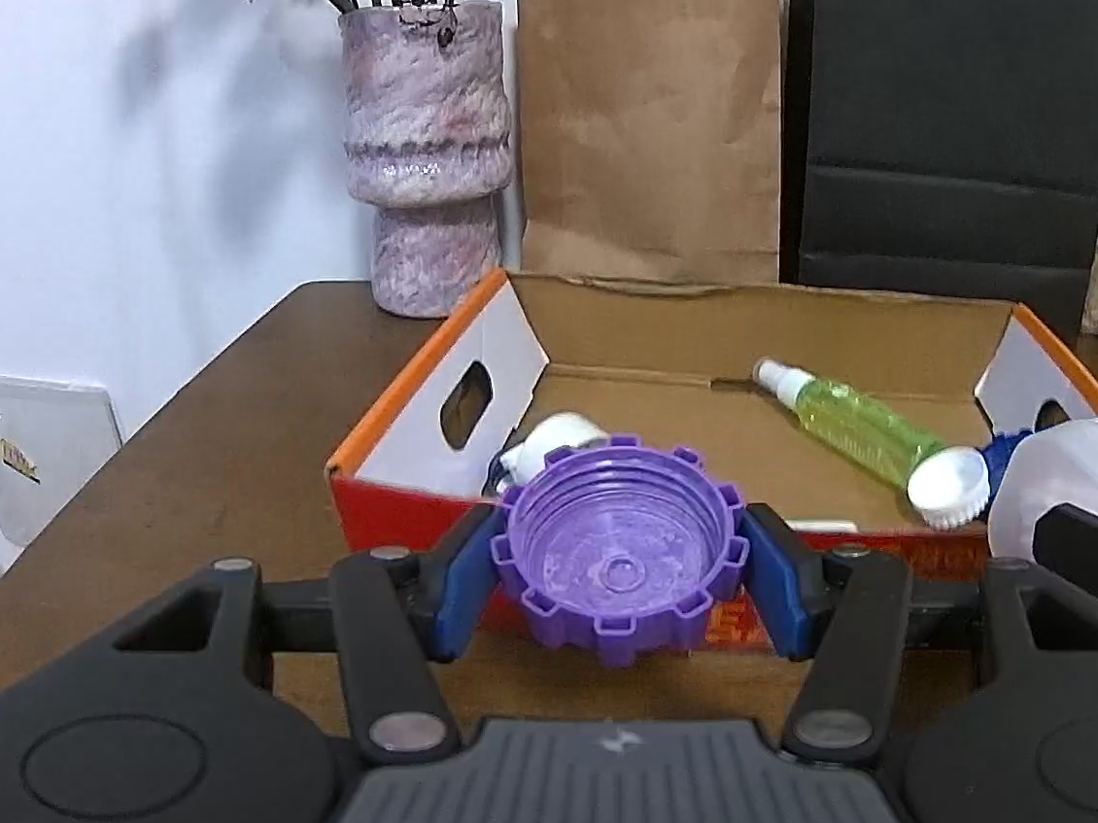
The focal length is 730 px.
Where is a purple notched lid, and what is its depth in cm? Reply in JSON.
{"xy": [619, 550], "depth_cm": 14.9}
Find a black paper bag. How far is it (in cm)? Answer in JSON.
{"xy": [965, 46], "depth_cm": 45.1}
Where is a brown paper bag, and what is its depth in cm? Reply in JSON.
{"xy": [646, 76], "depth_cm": 52.2}
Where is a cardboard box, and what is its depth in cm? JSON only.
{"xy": [652, 361], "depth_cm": 45.7}
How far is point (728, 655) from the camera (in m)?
0.255
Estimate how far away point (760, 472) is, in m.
0.372
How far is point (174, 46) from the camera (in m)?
0.576
